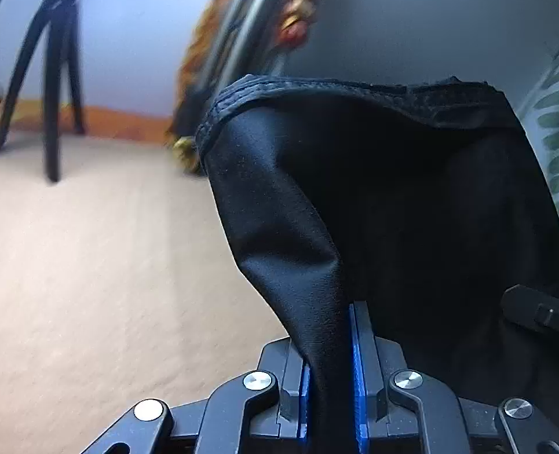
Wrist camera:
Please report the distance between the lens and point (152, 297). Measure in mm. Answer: about 249 millimeters
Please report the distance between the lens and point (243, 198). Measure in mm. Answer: about 103 millimeters
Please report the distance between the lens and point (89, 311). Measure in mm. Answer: about 218 millimeters
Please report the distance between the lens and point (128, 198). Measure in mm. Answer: about 309 millimeters
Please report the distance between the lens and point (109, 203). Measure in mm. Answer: about 296 millimeters
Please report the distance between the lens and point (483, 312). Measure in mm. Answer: about 129 millimeters
